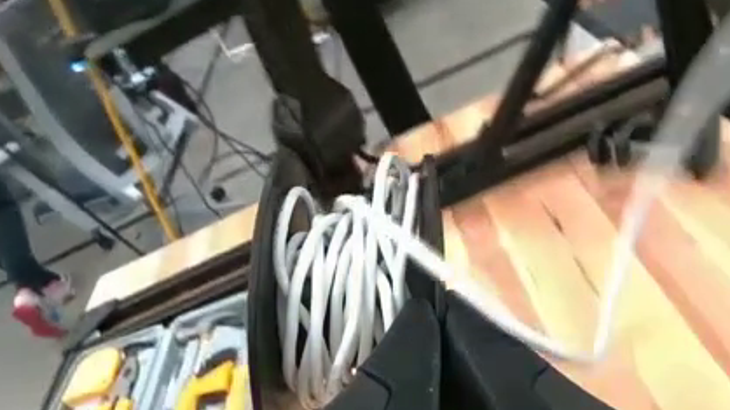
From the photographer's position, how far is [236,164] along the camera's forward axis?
2.656 m

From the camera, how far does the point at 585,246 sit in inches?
18.28

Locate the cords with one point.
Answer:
[341,280]

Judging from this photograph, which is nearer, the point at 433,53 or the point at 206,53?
the point at 433,53

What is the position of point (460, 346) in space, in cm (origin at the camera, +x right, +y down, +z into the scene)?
(1.3, 2.0, 7.9)

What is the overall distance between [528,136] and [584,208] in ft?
0.410

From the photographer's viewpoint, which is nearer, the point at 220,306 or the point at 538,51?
the point at 538,51

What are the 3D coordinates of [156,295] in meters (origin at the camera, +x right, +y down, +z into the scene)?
(-0.250, 0.110, 0.687)

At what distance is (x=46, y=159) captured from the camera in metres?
2.106

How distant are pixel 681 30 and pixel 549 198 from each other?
0.191m

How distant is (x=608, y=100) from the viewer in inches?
22.82

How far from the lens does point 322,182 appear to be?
53.9cm

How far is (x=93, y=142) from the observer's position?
1.860 metres

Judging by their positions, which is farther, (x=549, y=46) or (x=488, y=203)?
(x=488, y=203)

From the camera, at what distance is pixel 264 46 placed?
44.9 centimetres

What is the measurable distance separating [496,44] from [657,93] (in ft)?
7.023

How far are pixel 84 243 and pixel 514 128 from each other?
2.701 m

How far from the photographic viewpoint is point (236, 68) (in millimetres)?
3739
